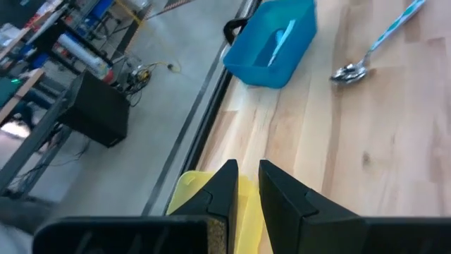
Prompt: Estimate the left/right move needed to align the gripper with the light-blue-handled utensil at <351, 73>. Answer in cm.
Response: right: 18.0 centimetres

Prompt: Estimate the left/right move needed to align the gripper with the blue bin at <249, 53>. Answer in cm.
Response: right: 3.7 centimetres

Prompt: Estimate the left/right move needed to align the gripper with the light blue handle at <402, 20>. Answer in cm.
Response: right: 26.7 centimetres

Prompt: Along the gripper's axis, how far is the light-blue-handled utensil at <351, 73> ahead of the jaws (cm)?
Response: 26.3 centimetres

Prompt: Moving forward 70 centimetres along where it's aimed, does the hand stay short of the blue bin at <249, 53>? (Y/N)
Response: N

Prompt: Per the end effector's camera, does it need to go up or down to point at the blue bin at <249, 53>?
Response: up

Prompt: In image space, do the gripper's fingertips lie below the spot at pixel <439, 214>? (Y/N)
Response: N

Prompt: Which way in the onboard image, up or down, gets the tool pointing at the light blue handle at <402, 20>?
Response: up

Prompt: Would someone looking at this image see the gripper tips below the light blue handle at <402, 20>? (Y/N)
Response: Y

